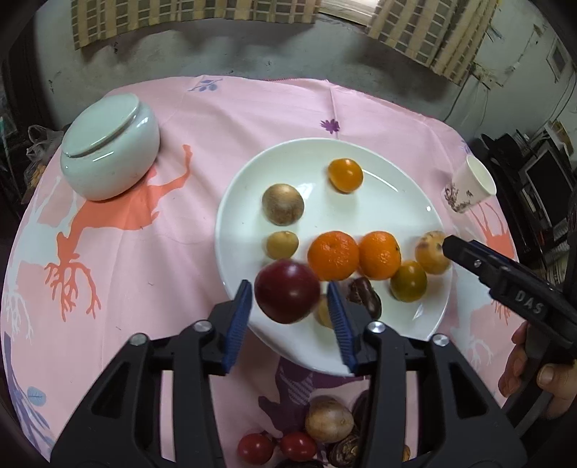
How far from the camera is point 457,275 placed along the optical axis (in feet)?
0.770

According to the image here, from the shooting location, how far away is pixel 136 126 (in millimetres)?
176

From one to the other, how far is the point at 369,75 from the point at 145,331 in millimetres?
1013

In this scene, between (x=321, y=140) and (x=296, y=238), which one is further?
(x=321, y=140)

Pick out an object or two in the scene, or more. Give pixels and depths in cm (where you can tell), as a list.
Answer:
- brown fruit (282, 204): 20.1 cm
- dark red plum (287, 291): 10.4 cm
- tan round fruit (329, 419)
- pale lidded jar (108, 155): 15.7 cm
- white plate (317, 151): 25.4 cm
- small yellow-brown fruit (282, 245): 18.7 cm

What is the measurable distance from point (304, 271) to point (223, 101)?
299mm

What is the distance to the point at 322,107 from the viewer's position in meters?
0.328

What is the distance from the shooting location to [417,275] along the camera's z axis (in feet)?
0.597

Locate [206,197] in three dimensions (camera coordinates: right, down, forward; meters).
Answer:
(-0.086, -0.033, 0.221)

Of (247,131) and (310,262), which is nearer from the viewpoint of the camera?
(310,262)

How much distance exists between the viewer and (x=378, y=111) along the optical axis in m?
0.365

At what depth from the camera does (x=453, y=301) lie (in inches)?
8.53

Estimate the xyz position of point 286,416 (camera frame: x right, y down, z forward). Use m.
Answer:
(-0.002, 0.161, 0.140)

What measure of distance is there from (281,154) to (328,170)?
5.6cm

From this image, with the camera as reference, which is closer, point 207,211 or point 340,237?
point 340,237

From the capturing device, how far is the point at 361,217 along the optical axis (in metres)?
0.244

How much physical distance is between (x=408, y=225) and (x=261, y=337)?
21.6cm

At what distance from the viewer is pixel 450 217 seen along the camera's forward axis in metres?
0.279
